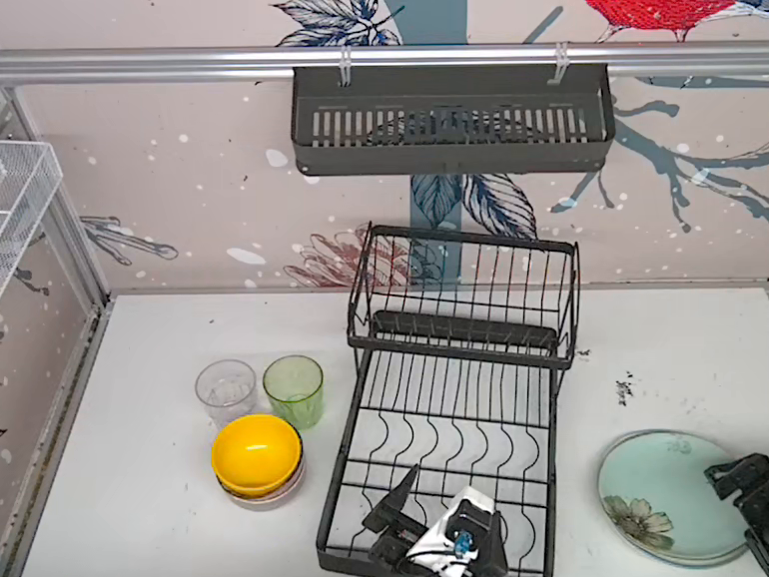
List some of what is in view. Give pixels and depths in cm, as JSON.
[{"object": "green glass tumbler", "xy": [294, 385], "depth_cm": 105.8}, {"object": "lilac ceramic bowl", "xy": [287, 489], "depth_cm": 91.4}, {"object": "clear glass tumbler", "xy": [225, 388], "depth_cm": 106.8}]
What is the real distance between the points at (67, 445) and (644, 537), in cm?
80.4
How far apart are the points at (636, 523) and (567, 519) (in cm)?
8.7
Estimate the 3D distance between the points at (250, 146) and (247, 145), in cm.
0.5
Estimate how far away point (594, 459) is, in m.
1.02
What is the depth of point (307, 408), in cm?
99.9
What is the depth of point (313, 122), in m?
0.96
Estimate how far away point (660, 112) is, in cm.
103.6
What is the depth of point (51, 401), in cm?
114.8
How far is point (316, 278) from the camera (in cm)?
126.5
